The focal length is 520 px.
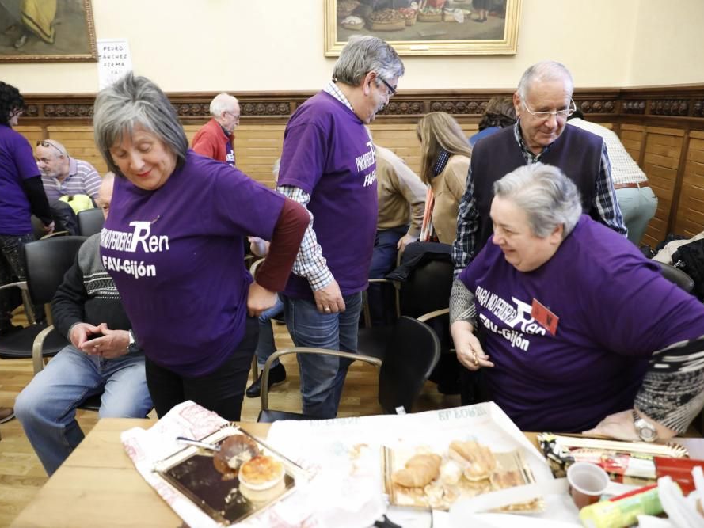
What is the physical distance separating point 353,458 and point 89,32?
5.18 m

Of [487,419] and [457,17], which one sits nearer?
[487,419]

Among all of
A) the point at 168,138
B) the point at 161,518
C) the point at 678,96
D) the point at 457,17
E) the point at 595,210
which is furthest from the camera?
the point at 457,17

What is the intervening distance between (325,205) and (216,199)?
0.59 m

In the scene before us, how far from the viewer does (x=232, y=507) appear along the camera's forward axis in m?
1.07

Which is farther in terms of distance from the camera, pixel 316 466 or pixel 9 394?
pixel 9 394

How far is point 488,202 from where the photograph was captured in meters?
1.99

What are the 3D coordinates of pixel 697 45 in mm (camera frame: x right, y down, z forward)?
(2309, -1463, 3523)

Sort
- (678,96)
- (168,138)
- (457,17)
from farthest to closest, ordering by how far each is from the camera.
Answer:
(457,17), (678,96), (168,138)

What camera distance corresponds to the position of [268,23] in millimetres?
4816

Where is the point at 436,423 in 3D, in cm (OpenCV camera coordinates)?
(22, 41, 132)

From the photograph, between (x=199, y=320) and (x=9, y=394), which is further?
(x=9, y=394)

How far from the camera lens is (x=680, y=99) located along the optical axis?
366 cm

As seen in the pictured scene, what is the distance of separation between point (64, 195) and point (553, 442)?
162 inches

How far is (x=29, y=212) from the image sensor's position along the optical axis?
3484 millimetres

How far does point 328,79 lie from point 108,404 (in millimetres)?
3863

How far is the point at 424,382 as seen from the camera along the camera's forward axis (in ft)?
5.04

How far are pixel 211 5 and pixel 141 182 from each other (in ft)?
13.6

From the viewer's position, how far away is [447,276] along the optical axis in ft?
7.88

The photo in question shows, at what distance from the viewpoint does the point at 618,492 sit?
110 cm

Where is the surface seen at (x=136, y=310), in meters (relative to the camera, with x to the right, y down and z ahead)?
(-0.60, 0.13, 1.43)

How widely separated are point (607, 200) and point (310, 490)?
150 cm

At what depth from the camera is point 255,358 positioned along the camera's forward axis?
3.01 metres
